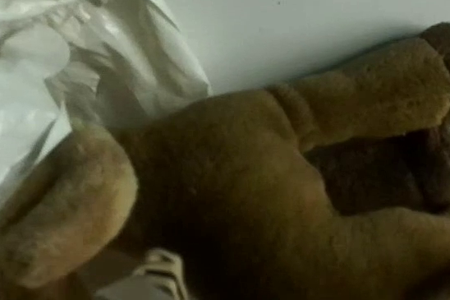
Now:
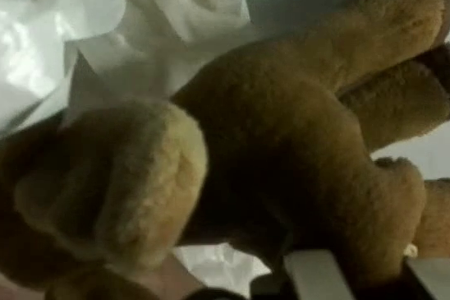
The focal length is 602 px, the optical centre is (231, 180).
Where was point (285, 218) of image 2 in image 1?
moved
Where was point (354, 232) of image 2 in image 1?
moved
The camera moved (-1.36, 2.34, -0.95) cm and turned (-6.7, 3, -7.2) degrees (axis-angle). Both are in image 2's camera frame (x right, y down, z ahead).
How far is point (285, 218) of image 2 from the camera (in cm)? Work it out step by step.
In image 1: it moved, so can't triangulate
Depth ≈ 14.1 cm
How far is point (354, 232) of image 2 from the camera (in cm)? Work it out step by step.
In image 1: it moved, so can't triangulate
Depth ≈ 13.2 cm
